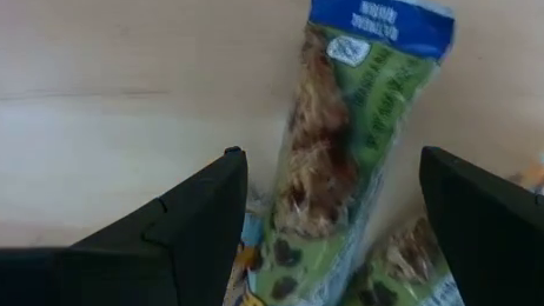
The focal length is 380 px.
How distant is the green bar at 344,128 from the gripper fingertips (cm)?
1.9
